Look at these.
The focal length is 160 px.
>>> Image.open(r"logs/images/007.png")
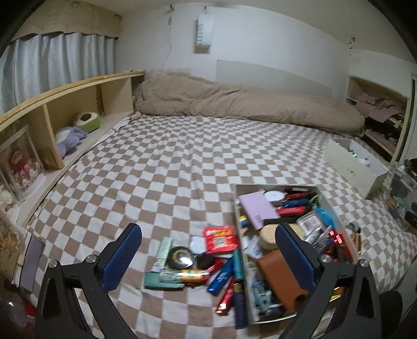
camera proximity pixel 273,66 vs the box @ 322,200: box @ 322,200
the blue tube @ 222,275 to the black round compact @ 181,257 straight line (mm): 80
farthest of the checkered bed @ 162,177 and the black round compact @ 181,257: checkered bed
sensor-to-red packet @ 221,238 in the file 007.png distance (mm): 308
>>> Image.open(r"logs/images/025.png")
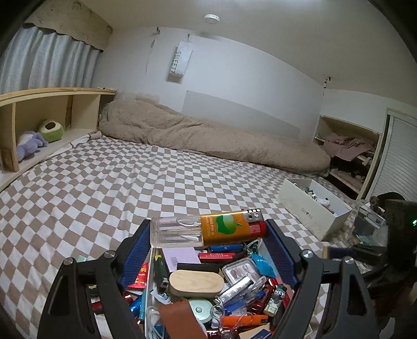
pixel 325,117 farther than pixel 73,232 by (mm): 1007
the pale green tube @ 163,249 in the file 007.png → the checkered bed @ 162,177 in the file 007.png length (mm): 246
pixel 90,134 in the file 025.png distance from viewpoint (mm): 723
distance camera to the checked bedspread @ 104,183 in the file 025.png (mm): 482
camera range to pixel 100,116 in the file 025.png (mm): 877
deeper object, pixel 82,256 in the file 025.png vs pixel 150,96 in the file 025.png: pixel 150,96 in the file 025.png
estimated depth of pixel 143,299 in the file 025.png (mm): 196
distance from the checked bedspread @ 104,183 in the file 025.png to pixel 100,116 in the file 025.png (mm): 707
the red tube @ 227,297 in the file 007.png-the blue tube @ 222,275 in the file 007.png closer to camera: red tube
